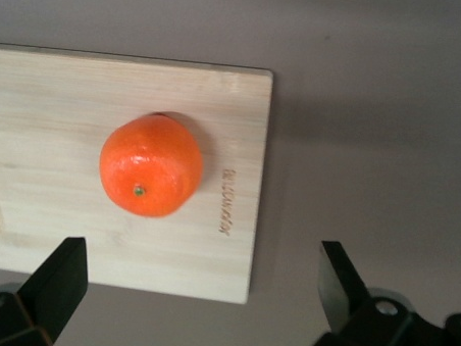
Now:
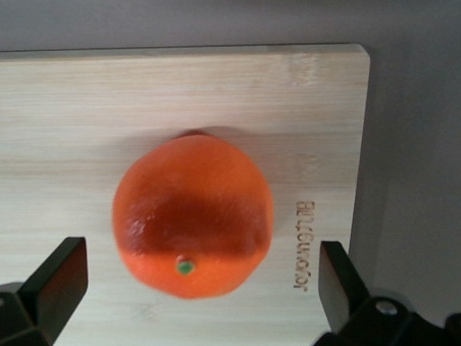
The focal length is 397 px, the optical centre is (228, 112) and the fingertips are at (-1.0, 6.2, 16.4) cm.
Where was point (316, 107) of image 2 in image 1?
[237, 107]
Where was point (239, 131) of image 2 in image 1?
[187, 116]
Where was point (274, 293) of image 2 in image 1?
[206, 234]
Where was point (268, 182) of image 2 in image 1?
[203, 153]
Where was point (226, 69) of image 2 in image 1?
[182, 76]
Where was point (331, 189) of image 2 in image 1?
[246, 163]
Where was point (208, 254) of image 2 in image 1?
[154, 187]
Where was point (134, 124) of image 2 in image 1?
[121, 104]
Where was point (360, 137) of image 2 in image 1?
[265, 130]
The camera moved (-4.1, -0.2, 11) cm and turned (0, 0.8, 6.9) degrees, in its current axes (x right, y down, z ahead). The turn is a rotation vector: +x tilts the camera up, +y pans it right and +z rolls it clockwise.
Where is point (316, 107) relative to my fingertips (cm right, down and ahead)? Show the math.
Match in image 1: (237, 107)
Lens distortion: small
Without the rotation = (237, 107) rotated by (0, -0.8, -6.9) degrees = (231, 106)
Shift in x = 231 - 316 = -85 px
Pixels from centre = 231 - 228 = 3 px
Depth = (focal length * move right - pixels from centre * move ahead) / shift = (397 * (-4.1) - 3 * 11) / (-85) = (-1627.7 - 33) / (-85) = -1660.7 / (-85) = 19.5 cm
Right of the camera = (x - centre x) * depth / focal length = (316 - 228) * 19.5 / 397 = 4.3 cm
Down from the camera = (y - centre y) * depth / focal length = (107 - 112) * 19.5 / 397 = -0.2 cm
Offset = (right, down, depth) - fingertips = (4.3, -0.2, 19.5) - (-1.0, 6.2, 16.4) = (5.3, -6.4, 3.1) cm
If I closed now, would that point be between the fingertips? no
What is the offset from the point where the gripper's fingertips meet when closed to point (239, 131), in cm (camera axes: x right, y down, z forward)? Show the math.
Match in image 1: (187, 116)
Lens distortion: small
Without the rotation = (187, 116) rotated by (0, -0.8, -6.9) degrees = (182, 121)
Shift in x = 182 - 239 = -57 px
Pixels from centre = 182 - 228 = -46 px
Depth = (focal length * move right - pixels from centre * move ahead) / shift = (397 * (-4.1) - (-46) * 11) / (-57) = (-1627.7 - (-506)) / (-57) = -1121.7 / (-57) = 19.7 cm
Right of the camera = (x - centre x) * depth / focal length = (239 - 228) * 19.7 / 397 = 0.5 cm
Down from the camera = (y - centre y) * depth / focal length = (131 - 112) * 19.7 / 397 = 0.9 cm
Offset = (right, down, depth) - fingertips = (0.5, 0.9, 19.7) - (-1.0, 6.2, 16.4) = (1.5, -5.3, 3.3) cm
If I closed now, would that point be between the fingertips? no
